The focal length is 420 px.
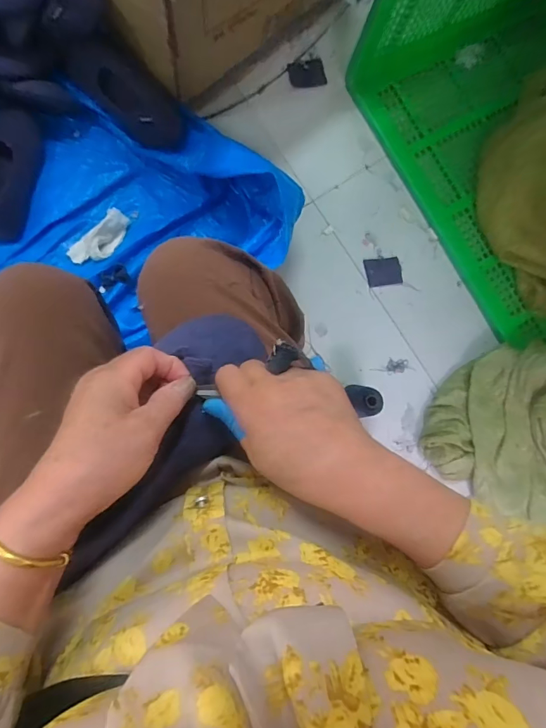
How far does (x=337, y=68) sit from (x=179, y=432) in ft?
3.207

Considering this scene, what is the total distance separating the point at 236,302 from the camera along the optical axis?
385 millimetres

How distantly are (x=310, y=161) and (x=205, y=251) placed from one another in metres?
0.649

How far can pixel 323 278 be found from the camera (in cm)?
90.5

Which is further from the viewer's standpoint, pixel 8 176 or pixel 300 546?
pixel 8 176

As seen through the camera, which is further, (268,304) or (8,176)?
(8,176)

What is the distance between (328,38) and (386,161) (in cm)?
31.2

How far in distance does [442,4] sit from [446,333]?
26.60 inches

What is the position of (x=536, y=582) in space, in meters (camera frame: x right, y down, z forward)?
(0.161, 0.134, 0.257)

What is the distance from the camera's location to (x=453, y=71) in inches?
38.01

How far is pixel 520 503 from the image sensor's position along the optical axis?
875 mm

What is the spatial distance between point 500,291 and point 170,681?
3.263 ft

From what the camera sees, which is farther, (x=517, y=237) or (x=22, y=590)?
(x=517, y=237)

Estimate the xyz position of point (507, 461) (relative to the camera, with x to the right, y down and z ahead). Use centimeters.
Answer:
(49.2, 20.5, 88.3)

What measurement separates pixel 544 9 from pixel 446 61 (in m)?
0.309

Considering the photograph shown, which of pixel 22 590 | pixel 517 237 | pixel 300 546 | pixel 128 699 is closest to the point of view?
pixel 128 699

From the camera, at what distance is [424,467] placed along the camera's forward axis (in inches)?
34.48

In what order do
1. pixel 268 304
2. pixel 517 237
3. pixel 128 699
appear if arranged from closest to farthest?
pixel 128 699
pixel 268 304
pixel 517 237

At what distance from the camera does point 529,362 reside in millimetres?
864

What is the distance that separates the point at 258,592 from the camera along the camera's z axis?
0.246 metres

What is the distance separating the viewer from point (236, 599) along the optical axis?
24.1cm

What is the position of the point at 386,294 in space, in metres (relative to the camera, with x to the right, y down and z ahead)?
(0.248, -0.151, 0.917)

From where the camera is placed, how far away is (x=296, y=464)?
0.913 feet
